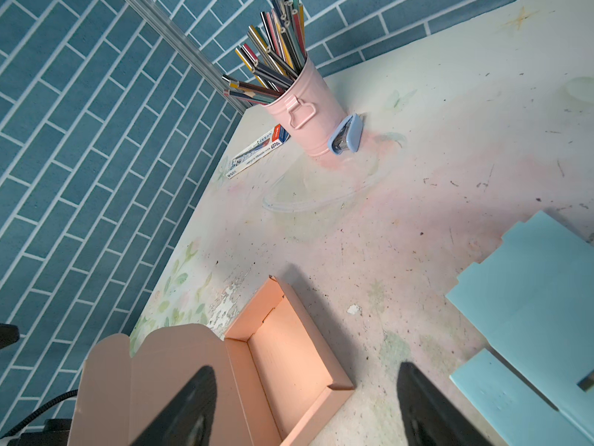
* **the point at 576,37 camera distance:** 0.252 m
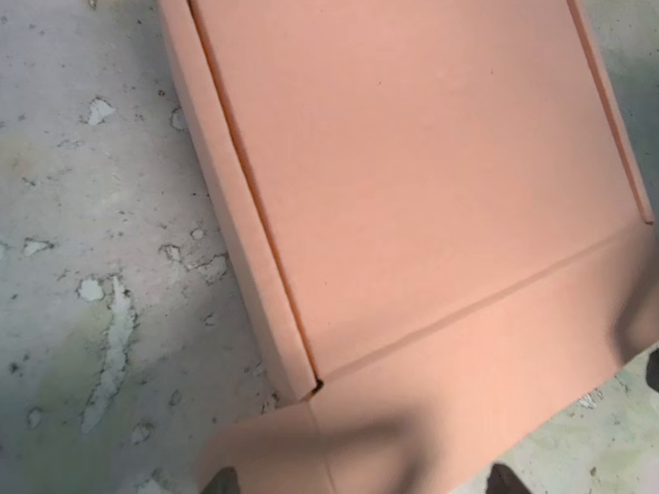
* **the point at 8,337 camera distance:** 0.118 m
